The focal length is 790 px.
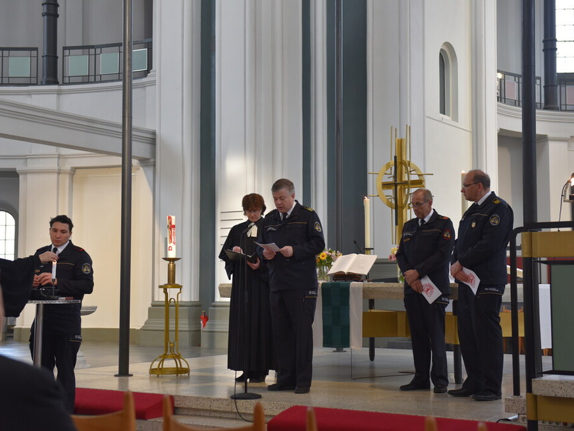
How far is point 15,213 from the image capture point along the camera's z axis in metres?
16.3

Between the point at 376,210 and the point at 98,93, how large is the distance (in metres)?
5.95

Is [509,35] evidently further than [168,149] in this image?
Yes

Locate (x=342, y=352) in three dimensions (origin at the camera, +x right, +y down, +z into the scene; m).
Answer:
(0.68, 1.68, 9.61)

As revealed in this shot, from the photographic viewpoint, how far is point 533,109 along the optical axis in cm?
564

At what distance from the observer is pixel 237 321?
6.32 m

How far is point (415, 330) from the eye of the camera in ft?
19.5

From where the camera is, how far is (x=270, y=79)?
36.8 ft

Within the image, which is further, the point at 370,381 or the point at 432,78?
the point at 432,78

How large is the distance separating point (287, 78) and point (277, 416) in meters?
7.06

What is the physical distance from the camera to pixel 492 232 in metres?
5.41

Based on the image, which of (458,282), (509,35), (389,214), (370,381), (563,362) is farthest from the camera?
(509,35)

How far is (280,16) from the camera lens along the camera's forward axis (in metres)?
11.3

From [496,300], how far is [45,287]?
3.06 m

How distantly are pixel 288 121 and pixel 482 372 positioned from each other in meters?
6.42

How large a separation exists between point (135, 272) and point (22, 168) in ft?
9.82

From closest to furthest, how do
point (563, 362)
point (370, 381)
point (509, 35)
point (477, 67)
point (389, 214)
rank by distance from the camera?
point (563, 362), point (370, 381), point (389, 214), point (477, 67), point (509, 35)

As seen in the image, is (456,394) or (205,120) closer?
(456,394)

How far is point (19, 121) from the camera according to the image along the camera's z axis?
1035 centimetres

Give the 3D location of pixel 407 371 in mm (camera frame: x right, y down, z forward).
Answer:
(1136, 1464, 7395)

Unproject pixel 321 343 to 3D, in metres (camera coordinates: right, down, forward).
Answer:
(0.29, 1.09, 6.70)

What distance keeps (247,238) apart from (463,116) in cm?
806

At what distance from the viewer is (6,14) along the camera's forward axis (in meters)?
16.1
